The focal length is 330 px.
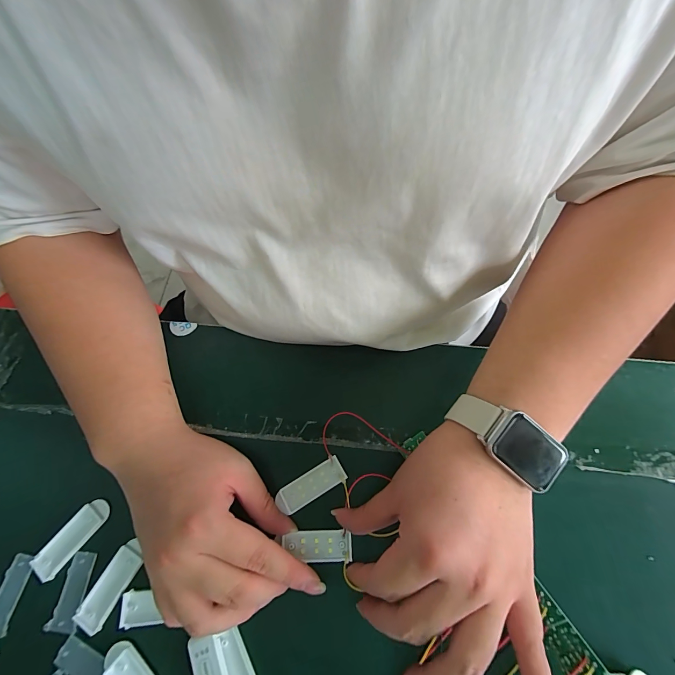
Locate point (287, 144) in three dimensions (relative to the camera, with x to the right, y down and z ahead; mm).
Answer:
(-25, -97, 168)

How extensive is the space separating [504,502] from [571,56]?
0.674ft

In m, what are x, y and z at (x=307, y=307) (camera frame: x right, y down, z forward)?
(-0.023, -0.023, 0.254)

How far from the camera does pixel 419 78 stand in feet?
0.427

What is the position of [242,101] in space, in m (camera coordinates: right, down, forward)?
(-0.044, -0.109, 0.155)

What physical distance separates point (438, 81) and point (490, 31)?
21mm

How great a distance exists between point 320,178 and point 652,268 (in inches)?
7.79

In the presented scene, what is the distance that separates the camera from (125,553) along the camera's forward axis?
24.8 centimetres

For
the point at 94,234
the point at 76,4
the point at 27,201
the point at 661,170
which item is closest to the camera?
the point at 76,4

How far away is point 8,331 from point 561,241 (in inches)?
19.71

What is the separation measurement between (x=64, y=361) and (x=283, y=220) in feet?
0.683

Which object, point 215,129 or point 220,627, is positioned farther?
point 220,627

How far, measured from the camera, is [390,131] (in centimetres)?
14.6

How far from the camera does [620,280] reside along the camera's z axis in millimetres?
198

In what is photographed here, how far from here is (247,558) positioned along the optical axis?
203 mm

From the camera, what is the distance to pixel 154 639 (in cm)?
23.2

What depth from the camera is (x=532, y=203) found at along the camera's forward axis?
0.181 m

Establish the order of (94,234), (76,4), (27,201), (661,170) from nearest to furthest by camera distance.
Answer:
(76,4)
(661,170)
(27,201)
(94,234)

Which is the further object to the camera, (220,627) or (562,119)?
(220,627)

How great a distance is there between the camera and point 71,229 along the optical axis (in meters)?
0.277

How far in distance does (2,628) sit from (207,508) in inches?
7.30

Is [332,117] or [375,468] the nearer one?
[332,117]

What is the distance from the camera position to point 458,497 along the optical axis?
0.593 ft
